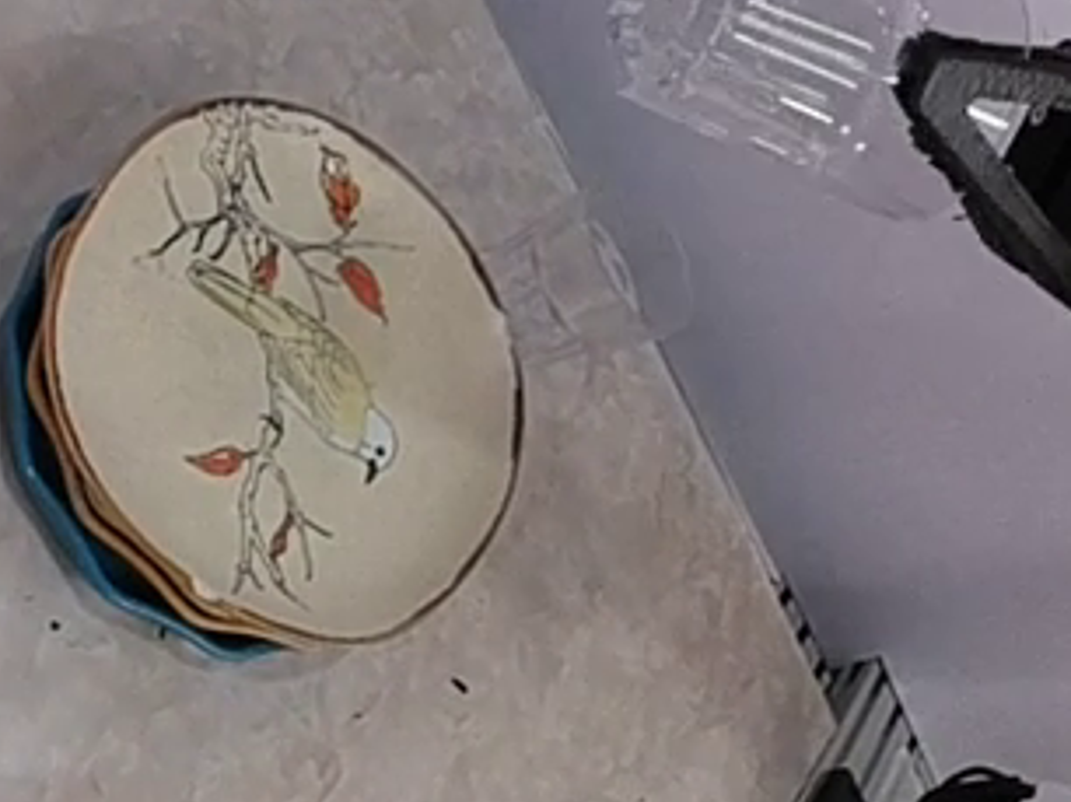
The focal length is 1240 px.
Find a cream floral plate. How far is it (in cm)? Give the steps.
Pixel: (281, 351)
Opposite edges: (92, 201), (485, 545)
Size in the image = √((485 − 92)² + (545 − 201)²) = 522 px
Physical size ≈ 19.1 cm
Depth = focal length × physical size / size in the image = 1240 × 19.1 / 522 = 45.4 cm
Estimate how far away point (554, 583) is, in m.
0.61
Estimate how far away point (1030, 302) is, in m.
0.69
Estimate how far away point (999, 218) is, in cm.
30.5
